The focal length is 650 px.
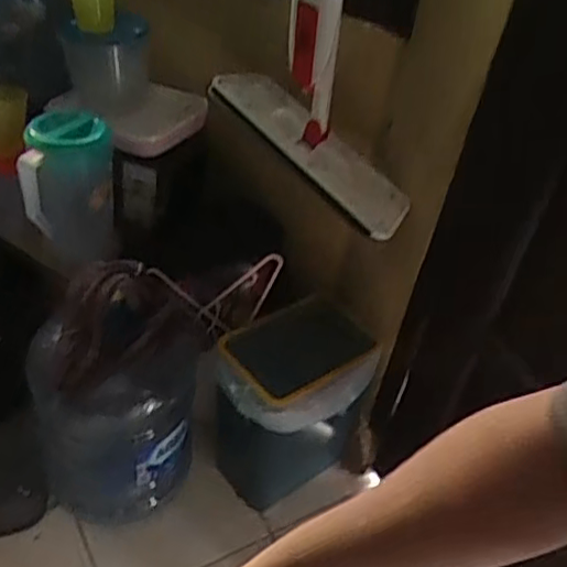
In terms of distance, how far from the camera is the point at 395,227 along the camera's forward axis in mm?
992

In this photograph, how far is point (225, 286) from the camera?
3.883 feet

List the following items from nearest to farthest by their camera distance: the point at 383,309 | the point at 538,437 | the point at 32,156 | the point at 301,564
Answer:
the point at 538,437
the point at 301,564
the point at 32,156
the point at 383,309

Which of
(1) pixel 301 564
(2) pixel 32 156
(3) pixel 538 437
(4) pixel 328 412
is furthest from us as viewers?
(4) pixel 328 412

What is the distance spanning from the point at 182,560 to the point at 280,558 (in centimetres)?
80.9

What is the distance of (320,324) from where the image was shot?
3.953ft

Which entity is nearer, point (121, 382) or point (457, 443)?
point (457, 443)

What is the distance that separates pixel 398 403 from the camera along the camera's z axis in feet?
3.93

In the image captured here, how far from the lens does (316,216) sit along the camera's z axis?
3.318 ft

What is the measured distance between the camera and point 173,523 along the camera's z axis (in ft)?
3.78

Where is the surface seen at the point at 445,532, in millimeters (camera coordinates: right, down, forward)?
(94, 144, 377)

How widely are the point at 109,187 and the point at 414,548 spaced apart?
86.2cm

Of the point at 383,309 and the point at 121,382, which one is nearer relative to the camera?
the point at 121,382

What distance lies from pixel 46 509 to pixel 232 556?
34.6 cm

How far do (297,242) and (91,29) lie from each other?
1.627ft

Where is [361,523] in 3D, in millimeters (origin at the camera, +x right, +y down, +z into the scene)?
(47, 143, 387)

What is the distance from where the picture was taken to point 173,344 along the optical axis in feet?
3.42

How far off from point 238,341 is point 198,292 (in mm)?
119

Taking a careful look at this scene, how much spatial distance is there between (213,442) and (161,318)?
1.307 feet

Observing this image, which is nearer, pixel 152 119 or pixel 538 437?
pixel 538 437

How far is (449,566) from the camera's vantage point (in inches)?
15.13

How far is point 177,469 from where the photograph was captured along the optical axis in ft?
3.76

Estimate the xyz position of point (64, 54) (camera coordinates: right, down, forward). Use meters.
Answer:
(-0.377, -0.394, 1.118)
